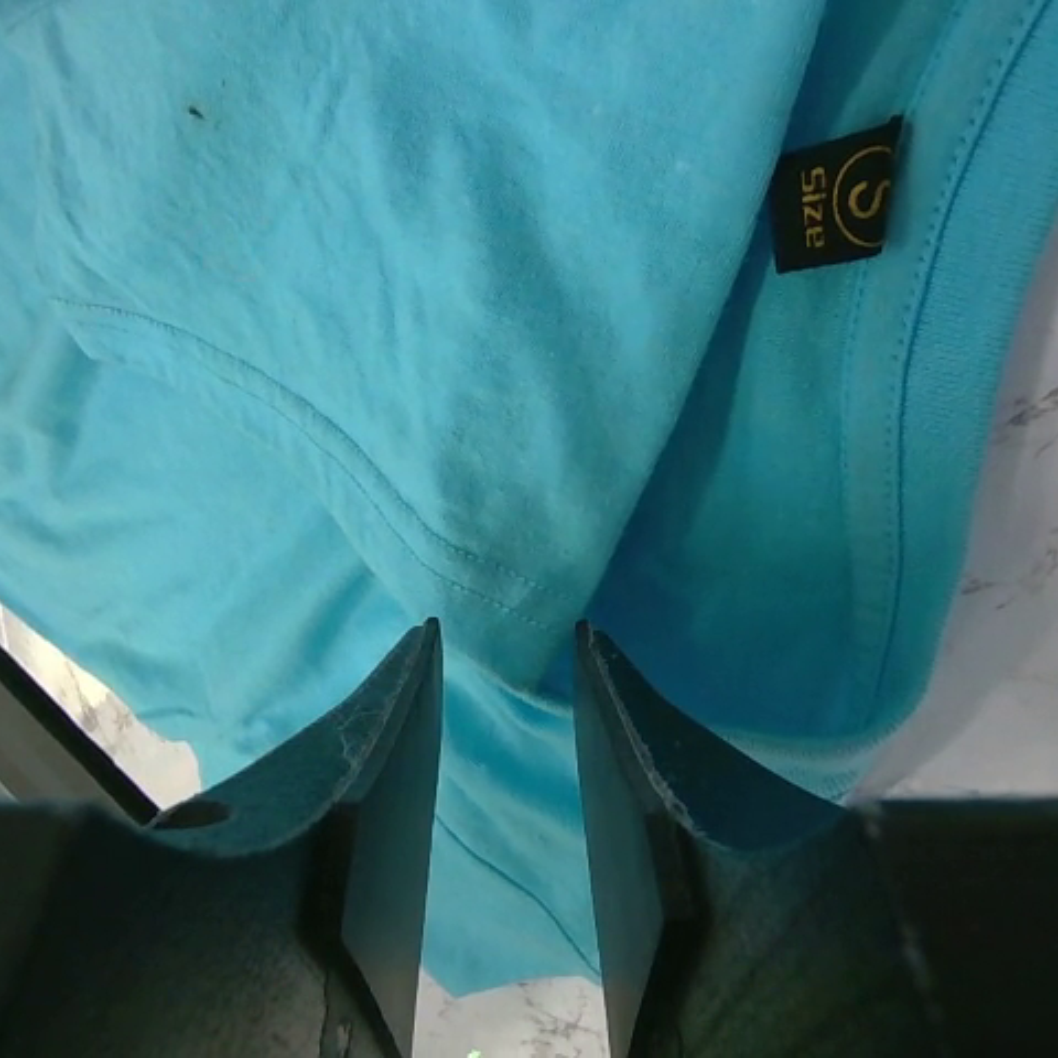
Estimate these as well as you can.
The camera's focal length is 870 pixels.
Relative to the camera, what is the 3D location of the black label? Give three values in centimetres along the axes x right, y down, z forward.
(4.2, -4.6, 11.5)

